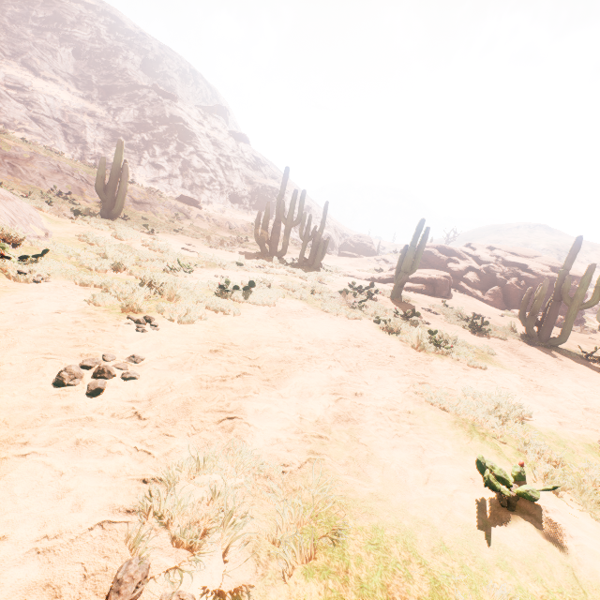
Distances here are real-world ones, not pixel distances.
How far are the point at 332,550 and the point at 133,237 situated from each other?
36.4ft

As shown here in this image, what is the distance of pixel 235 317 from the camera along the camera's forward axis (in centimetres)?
575

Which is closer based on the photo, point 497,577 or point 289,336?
point 497,577

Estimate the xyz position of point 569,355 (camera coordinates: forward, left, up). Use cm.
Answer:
(962, -865, -179)

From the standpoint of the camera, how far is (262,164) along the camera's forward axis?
58.8m

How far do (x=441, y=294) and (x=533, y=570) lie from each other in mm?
18214

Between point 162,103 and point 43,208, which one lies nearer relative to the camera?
point 43,208

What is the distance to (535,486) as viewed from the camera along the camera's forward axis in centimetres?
277

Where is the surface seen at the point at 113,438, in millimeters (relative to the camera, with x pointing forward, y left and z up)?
(2178, 1351, -1004)

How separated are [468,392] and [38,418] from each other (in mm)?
5004

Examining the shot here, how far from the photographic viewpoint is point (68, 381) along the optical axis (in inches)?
104

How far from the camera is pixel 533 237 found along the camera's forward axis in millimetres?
72125

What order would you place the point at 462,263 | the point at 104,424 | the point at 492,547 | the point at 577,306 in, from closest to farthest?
the point at 492,547 < the point at 104,424 < the point at 577,306 < the point at 462,263

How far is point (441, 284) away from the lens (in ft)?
60.4

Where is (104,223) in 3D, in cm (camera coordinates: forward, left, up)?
(1396, 910, 356)

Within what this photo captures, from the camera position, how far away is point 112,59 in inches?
2320

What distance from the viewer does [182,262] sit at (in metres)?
9.62

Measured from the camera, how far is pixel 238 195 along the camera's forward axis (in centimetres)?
4694

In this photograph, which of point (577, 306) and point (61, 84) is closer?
point (577, 306)

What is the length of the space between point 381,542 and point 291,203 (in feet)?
59.3

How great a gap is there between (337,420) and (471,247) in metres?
27.9

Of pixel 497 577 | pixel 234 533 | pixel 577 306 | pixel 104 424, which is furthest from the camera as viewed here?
pixel 577 306

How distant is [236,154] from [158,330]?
188ft
